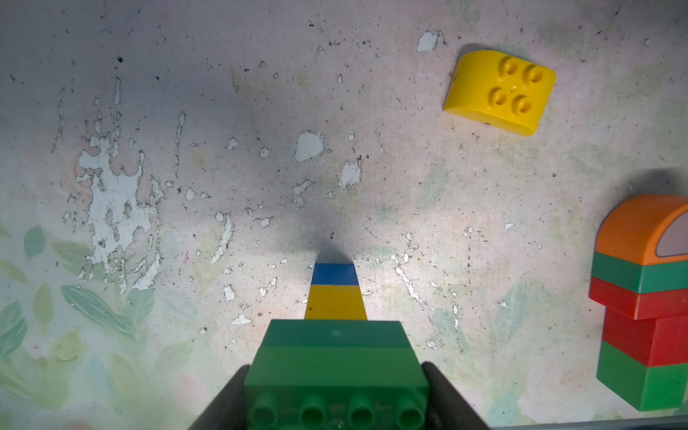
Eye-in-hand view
In image terms, is the green lego brick at (287, 332) left of the end effector? Answer: yes
Please tell me if, in the camera image, the end effector must shift up or down to be aimed at the green lego brick at (287, 332). Answer: up
Camera distance of the green lego brick at (287, 332)? Answer: around 0.086 m
